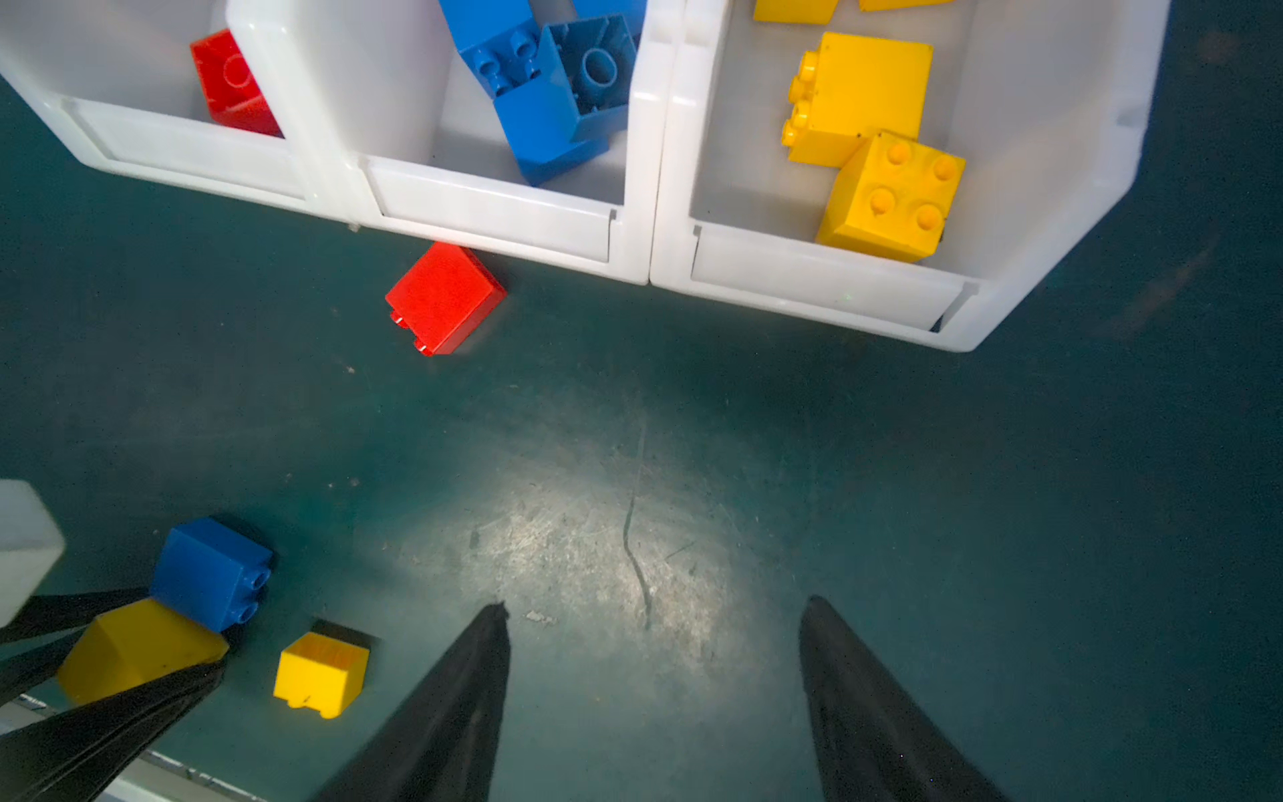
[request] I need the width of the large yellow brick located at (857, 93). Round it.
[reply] 5 centimetres
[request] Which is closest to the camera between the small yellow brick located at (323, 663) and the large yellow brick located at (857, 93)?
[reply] the large yellow brick
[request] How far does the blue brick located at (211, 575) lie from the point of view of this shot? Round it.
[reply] 20 centimetres
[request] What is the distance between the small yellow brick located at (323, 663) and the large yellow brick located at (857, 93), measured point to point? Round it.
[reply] 31 centimetres
